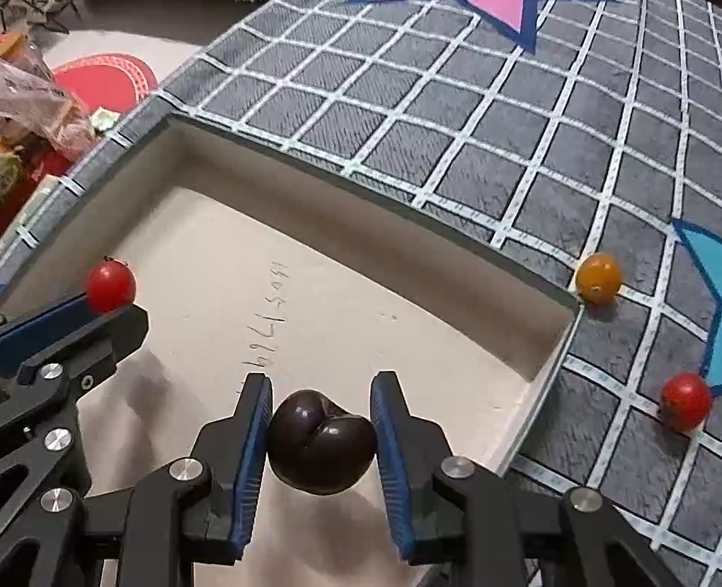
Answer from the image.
Is a dark plum in the frame?
Answer:
yes
What's the distance from my viewpoint to the point at (408,486) in cm? Leave out the unit.
Answer:
7.7
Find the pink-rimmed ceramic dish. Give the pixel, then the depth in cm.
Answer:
no pink-rimmed ceramic dish in view
What's the spatial distance between the point at (354,229) and the point at (633,318) in cm? Leave out the unit.
Answer:
12.1
Any white tray in view?
Answer:
yes
